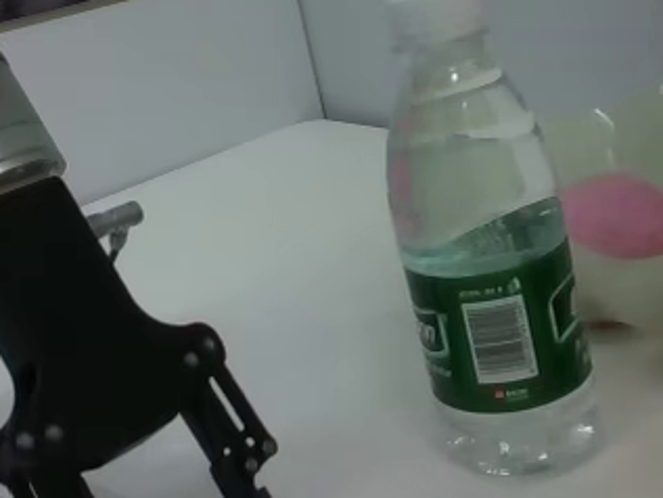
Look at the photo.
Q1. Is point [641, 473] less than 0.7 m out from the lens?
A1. Yes

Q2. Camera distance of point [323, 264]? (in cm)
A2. 71.8 cm

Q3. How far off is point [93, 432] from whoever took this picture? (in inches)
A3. 15.3 in

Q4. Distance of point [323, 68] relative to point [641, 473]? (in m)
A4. 0.606 m

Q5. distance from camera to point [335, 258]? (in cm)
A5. 72.0 cm

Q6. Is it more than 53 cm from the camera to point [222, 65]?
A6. Yes

